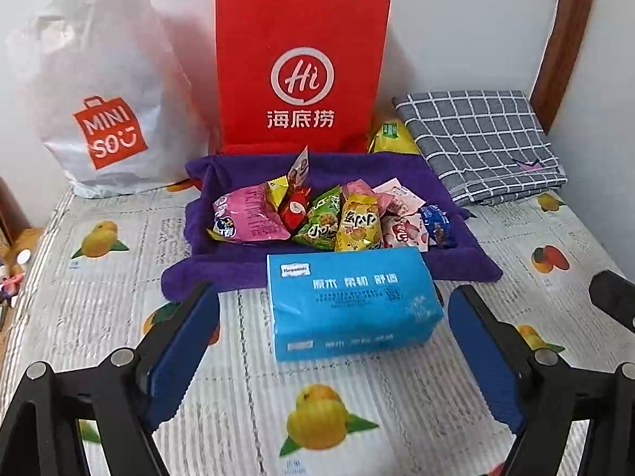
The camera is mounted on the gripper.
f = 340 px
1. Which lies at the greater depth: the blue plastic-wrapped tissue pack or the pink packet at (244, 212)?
The more distant is the pink packet.
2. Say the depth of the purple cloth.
Around 0.321 meters.
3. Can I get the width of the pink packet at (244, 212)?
Roughly 0.068 meters.
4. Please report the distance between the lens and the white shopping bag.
About 0.313 meters.
